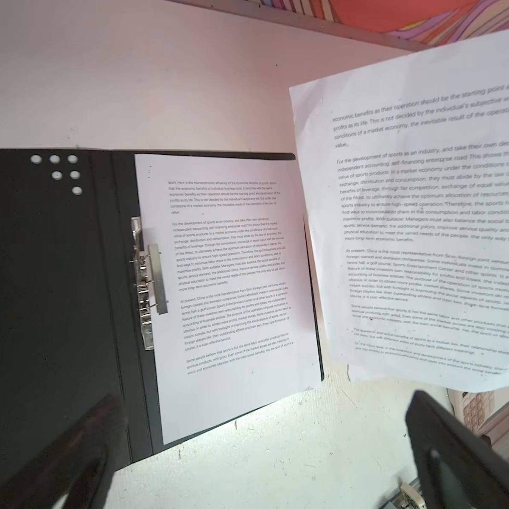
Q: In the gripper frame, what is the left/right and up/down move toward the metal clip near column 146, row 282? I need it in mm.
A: left: 119 mm / down: 78 mm
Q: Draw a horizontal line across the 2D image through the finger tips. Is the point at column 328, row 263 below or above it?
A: above
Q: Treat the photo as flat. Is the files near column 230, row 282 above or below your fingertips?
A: above
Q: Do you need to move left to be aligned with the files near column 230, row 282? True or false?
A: true
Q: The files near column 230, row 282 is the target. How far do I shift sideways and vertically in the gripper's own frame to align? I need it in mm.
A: left: 34 mm / down: 104 mm
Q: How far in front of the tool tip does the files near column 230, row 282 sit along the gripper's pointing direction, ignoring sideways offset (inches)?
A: approximately 9.4 in
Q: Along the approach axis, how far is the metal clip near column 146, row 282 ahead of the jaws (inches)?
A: approximately 7.8 in
